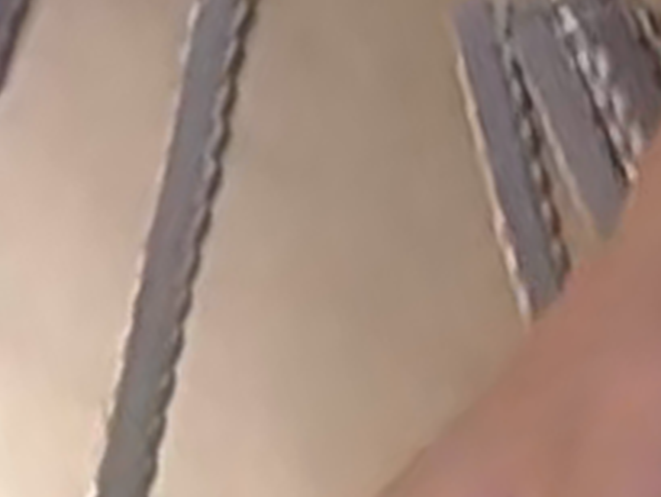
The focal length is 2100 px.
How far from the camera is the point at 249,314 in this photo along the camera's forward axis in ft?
1.512

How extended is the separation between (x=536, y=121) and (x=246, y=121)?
65 mm

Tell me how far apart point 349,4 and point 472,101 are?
3.7 cm

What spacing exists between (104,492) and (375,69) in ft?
0.366

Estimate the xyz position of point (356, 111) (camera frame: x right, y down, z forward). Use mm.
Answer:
(6, -31, 472)

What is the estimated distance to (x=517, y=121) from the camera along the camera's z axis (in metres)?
0.466

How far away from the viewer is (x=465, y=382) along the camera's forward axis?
1.501 feet

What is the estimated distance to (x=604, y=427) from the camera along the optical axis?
0.957ft

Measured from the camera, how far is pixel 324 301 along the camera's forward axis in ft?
1.513

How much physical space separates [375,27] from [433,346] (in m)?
0.075

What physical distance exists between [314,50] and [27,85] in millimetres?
65

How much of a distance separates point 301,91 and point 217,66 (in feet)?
0.065

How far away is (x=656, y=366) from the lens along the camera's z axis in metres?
0.296

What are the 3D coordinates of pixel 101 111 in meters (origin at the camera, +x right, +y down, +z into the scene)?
(-0.052, -0.031, 0.473)

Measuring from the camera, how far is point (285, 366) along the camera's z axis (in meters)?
0.458

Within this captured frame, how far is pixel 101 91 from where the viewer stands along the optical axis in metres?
0.474

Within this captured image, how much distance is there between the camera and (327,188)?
469 mm

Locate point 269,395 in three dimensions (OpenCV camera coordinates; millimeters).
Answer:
(-13, 32, 457)
